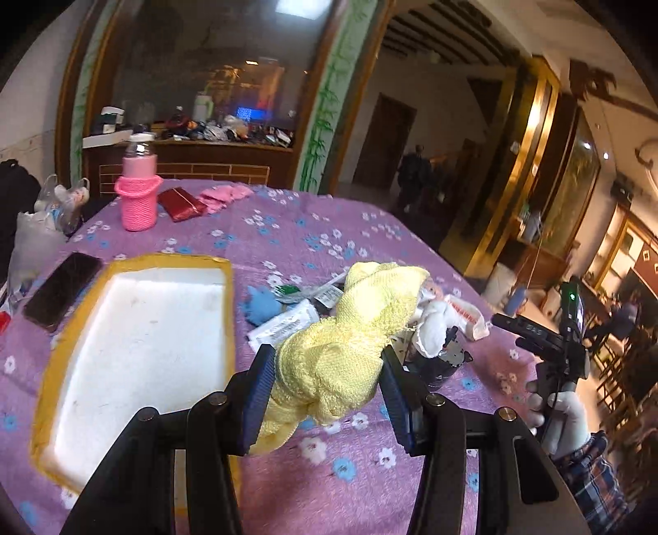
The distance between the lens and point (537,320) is 230 centimeters.
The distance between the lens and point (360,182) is 468 centimeters.
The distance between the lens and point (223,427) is 7 centimeters.
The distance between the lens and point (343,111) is 120 centimeters.
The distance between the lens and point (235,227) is 49 centimeters.
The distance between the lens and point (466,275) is 212 centimeters.
